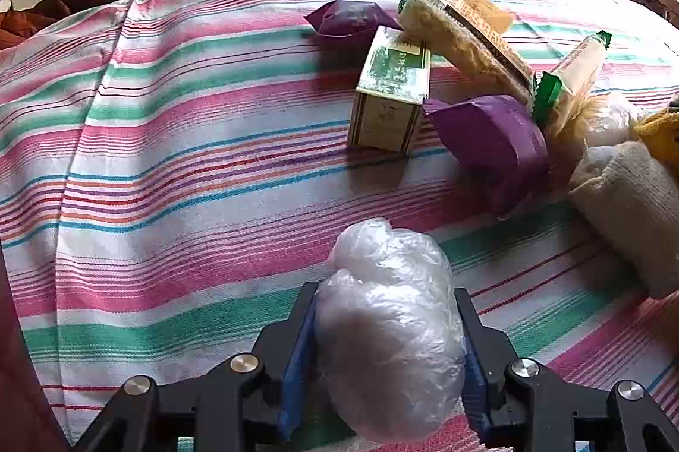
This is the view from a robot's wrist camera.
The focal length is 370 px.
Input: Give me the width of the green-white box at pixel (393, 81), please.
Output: 2.8 centimetres
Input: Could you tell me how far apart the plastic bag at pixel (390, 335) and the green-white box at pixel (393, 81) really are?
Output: 11.0 centimetres
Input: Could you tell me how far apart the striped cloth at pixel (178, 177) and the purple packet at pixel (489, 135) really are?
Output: 13.4 centimetres
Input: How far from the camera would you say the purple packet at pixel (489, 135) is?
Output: 13.9 centimetres
